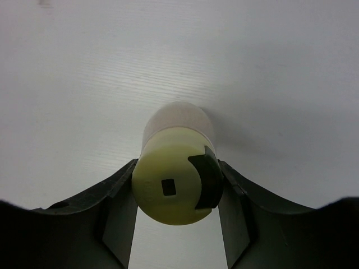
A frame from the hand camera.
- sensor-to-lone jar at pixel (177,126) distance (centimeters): 13.5
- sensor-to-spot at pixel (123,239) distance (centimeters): 10.5
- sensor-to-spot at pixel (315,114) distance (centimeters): 22.5
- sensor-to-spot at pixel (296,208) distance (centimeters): 6.7
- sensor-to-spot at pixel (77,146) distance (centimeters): 25.9
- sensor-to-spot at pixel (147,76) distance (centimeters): 23.8
